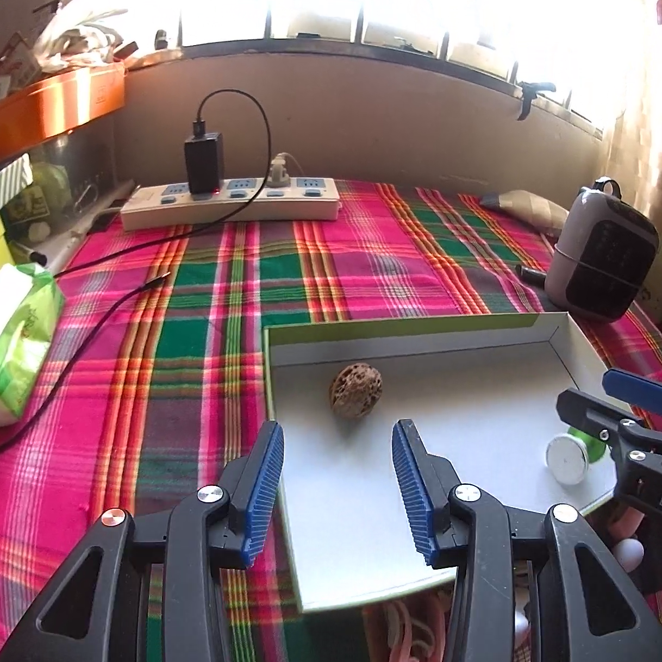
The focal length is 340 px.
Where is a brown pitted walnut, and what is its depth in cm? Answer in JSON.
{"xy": [356, 390], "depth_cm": 17.3}
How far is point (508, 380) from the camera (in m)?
0.221
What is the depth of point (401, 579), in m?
0.130
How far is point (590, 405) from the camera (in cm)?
13.1
